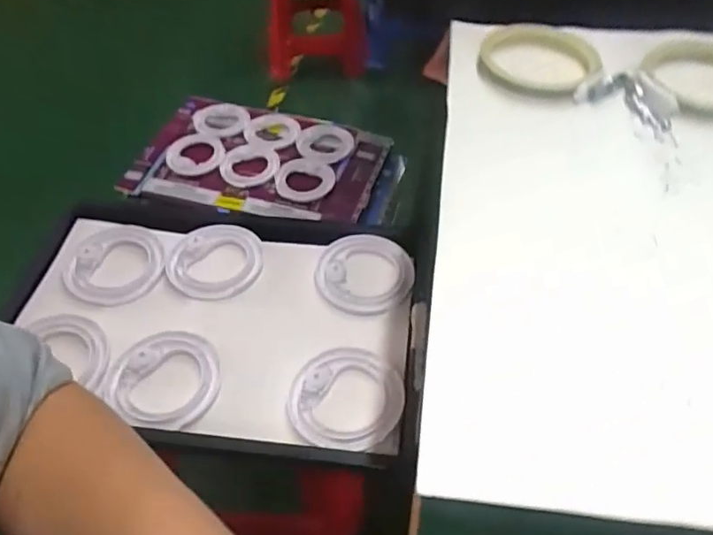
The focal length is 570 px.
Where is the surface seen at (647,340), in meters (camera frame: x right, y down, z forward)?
(0.192, 0.049, 0.376)

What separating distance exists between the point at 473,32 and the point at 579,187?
0.871ft

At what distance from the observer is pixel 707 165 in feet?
1.652

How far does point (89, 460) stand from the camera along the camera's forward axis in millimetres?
327

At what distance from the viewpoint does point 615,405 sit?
350 mm

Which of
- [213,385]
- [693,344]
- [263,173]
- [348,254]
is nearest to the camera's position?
[693,344]

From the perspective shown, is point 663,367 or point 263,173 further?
point 263,173

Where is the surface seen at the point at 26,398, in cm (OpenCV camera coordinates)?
(-19.9, 7.9, 34.9)

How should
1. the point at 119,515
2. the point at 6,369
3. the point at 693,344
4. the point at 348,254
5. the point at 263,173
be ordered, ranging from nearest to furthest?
1. the point at 119,515
2. the point at 6,369
3. the point at 693,344
4. the point at 348,254
5. the point at 263,173

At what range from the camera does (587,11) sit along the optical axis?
848mm

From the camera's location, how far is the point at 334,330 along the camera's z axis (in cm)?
75.3

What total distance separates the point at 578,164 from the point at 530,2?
0.466 metres

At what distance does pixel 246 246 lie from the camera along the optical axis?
0.822m

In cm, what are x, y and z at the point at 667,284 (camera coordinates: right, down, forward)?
(22.4, 1.2, 41.0)

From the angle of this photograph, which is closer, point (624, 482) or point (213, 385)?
point (624, 482)

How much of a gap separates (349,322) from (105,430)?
44.0 cm

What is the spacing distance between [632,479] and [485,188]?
0.262 metres

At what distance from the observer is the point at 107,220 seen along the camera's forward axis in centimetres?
86.0

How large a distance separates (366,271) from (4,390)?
54.8cm

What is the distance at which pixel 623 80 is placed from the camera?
1.900ft

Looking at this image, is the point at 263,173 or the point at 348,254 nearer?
the point at 348,254

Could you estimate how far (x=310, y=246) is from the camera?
33.43 inches

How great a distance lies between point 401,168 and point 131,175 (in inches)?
25.03
